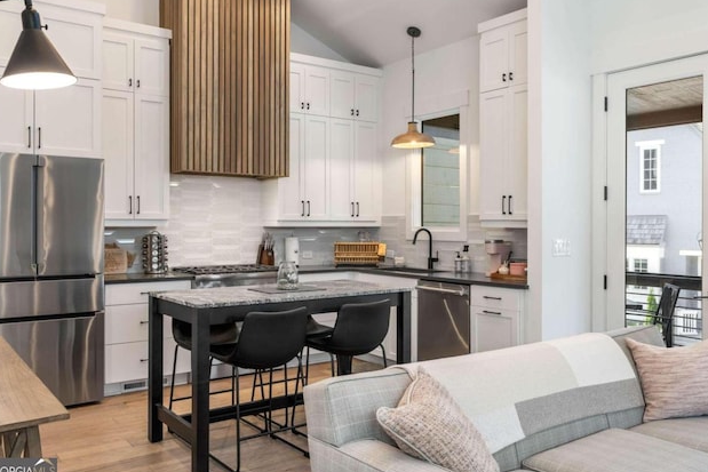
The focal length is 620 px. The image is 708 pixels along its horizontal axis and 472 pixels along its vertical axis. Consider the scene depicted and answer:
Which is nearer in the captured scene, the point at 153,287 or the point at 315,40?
the point at 153,287

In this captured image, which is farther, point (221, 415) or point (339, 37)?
point (339, 37)

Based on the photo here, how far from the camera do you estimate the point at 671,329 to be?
424 cm

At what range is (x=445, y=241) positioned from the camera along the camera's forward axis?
5.89 metres

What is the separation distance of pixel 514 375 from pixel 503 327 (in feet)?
7.13

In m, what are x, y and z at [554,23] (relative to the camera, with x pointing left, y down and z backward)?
(-1.46, -1.55, -4.55)

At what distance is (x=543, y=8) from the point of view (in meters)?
4.48

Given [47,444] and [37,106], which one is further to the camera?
[37,106]

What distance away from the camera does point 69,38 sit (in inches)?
178

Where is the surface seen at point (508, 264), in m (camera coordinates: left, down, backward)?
(-1.24, 0.23, -5.00)

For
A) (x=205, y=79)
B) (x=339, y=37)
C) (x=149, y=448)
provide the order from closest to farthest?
(x=149, y=448) → (x=205, y=79) → (x=339, y=37)

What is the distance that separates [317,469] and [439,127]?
4.48 m

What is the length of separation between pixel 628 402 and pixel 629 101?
2.65 m

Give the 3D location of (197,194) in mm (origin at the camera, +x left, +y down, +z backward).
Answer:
(1431, -376, -5668)

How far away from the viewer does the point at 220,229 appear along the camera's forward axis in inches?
229

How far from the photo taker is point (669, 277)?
4302mm

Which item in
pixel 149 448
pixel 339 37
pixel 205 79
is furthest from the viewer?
pixel 339 37

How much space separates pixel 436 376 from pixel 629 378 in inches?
45.0

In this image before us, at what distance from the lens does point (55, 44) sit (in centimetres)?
447

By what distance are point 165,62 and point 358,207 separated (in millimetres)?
2310

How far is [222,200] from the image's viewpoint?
5822 millimetres

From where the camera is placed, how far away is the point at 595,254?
188 inches

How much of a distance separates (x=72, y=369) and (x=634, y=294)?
4080 mm
